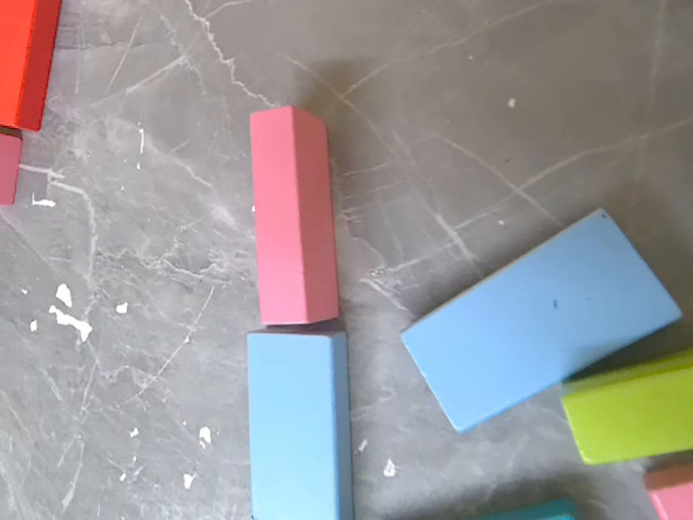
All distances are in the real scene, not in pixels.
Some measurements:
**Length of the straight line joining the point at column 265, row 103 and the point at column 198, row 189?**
around 0.039 m

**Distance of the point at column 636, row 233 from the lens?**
around 0.191 m

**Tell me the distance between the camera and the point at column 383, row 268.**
around 0.209 m

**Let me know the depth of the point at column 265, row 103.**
around 0.221 m

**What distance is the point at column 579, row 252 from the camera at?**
around 0.180 m

